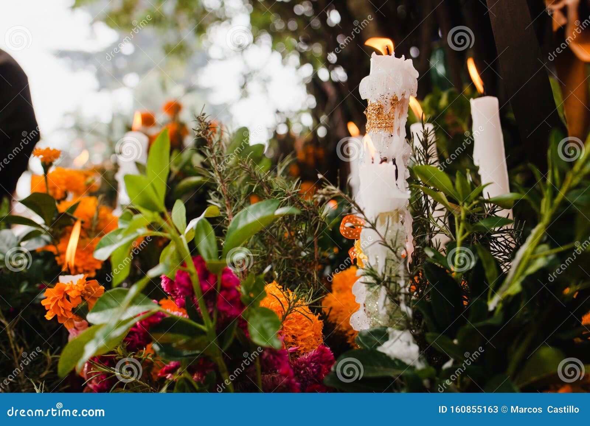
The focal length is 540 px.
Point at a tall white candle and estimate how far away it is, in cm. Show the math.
Position in the image: (489, 148)
Opposite edges: (481, 97), (500, 215)
Apparent size = √((500 - 481)² + (215 - 97)²) = 120 px
Real size ≈ 12.7 cm
Distance from the camera = focal length · real size / apparent size = 540 · 12.7 / 120 = 57.1 cm
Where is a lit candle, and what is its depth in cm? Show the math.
Position in the image: (386, 201)
Opposite edges: (386, 41), (388, 354)
Apparent size = √((388 - 386)² + (354 - 41)²) = 313 px
Real size ≈ 29.0 cm
Distance from the camera = focal length · real size / apparent size = 540 · 29.0 / 313 = 50.0 cm
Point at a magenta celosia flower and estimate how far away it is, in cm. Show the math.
Position in the image: (208, 290)
Opposite edges: (162, 275), (243, 304)
Apparent size = √((243 - 162)² + (304 - 275)²) = 86 px
Real size ≈ 7.1 cm
Distance from the camera = focal length · real size / apparent size = 540 · 7.1 / 86 = 44.6 cm
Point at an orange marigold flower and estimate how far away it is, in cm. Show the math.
Position in the image: (343, 303)
Opposite edges: (342, 271), (350, 345)
Apparent size = √((350 - 342)² + (345 - 271)²) = 74 px
Real size ≈ 8.7 cm
Distance from the camera = focal length · real size / apparent size = 540 · 8.7 / 74 = 63.5 cm
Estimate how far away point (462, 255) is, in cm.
47.1
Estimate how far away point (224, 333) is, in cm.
44.9
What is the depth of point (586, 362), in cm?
45.2
